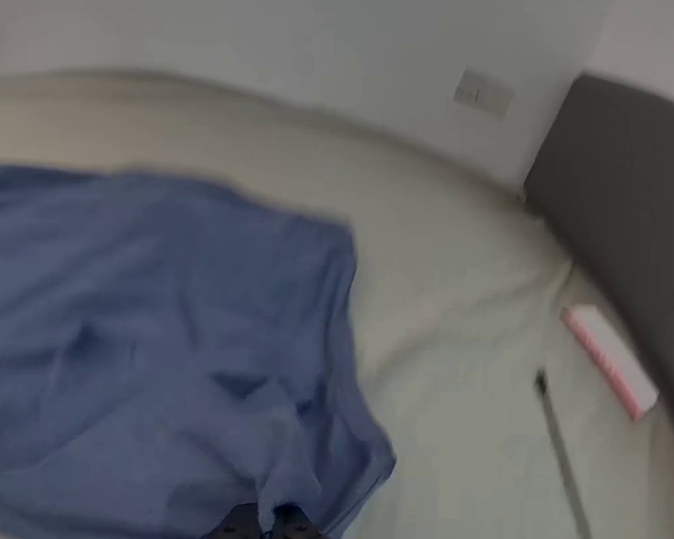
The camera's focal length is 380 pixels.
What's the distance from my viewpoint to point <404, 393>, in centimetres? about 29.9 centimeters
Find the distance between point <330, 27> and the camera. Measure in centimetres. about 99.9 centimeters
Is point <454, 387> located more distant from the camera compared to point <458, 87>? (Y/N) N
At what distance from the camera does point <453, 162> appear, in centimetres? about 115.5 centimeters
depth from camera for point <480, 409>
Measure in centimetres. about 31.7 centimeters
